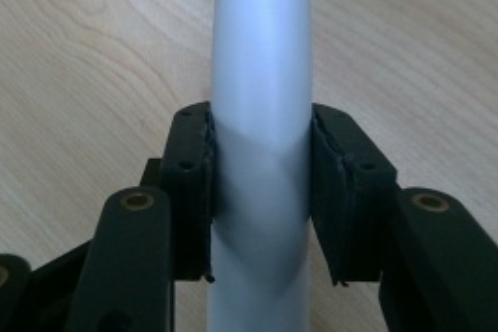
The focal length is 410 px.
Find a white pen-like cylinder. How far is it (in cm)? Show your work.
Pixel: (258, 301)
Opposite edges: (213, 109), (310, 110)
Apparent size = sqrt((310 - 213)^2 + (110 - 109)^2) = 97 px
Actual size ≈ 2.2 cm
Distance from the camera = focal length * actual size / apparent size = 410 * 2.2 / 97 = 9.3 cm
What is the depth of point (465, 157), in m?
0.139
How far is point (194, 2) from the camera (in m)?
0.156
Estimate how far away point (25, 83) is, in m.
0.158
